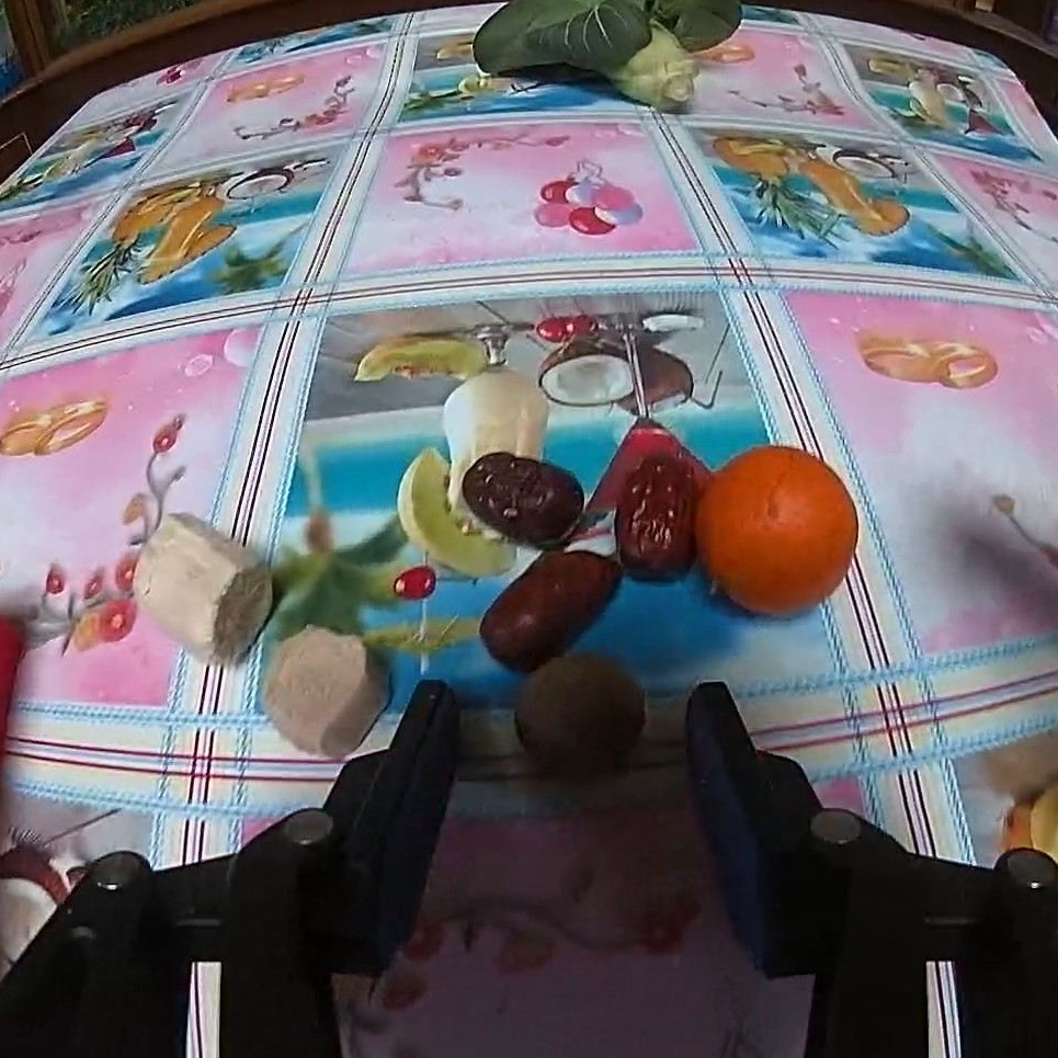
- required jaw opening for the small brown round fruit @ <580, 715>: 2.3 centimetres
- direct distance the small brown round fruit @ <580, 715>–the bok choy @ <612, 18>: 32.6 centimetres
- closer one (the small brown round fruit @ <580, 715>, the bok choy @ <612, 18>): The small brown round fruit
